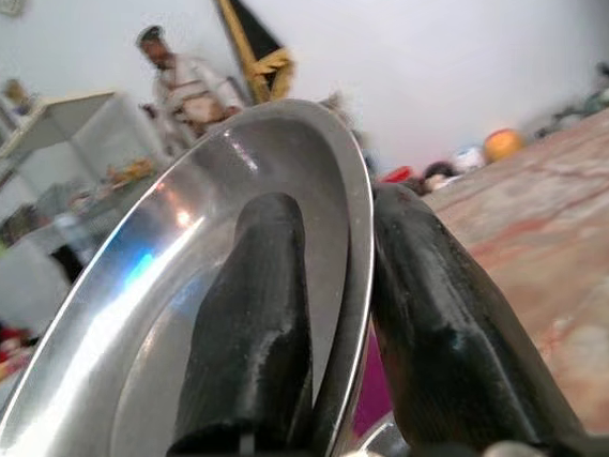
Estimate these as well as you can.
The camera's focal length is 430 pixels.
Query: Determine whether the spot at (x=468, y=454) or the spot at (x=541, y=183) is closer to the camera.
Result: the spot at (x=468, y=454)
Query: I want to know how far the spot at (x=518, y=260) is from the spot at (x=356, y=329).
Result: ~49.7 cm
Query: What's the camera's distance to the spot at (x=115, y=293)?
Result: ~22.1 cm
